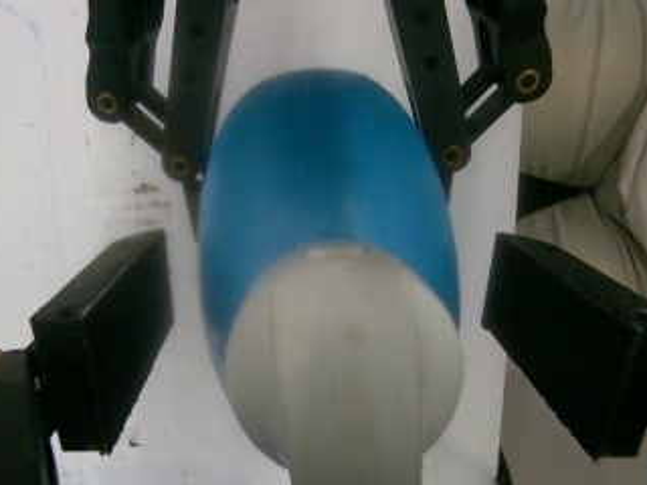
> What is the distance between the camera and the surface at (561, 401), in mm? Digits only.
103
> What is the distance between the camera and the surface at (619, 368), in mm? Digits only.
87
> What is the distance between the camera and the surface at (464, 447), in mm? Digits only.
314
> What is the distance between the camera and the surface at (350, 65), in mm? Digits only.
272
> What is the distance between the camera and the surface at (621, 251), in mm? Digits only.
426
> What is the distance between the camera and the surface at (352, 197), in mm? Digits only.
62
